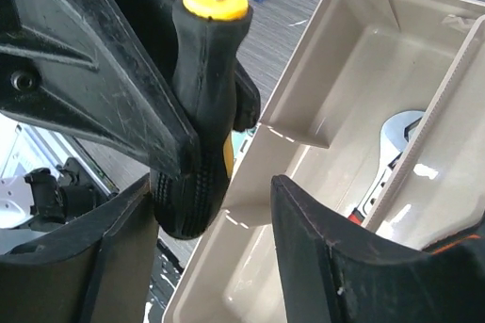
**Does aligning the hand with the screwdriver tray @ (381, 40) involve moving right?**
Yes.

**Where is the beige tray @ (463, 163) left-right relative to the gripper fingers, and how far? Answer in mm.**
Right 173 mm.

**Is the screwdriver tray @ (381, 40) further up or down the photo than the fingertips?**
Up.

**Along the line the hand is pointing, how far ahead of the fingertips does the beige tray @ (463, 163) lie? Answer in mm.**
69 mm.

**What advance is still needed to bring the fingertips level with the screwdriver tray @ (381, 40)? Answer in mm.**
264 mm.

